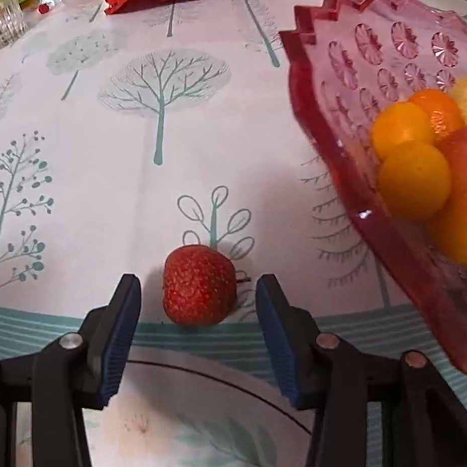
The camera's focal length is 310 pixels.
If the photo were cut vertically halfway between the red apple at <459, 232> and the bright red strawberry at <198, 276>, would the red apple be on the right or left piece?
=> Right.
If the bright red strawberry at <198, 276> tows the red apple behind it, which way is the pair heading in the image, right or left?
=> Left.
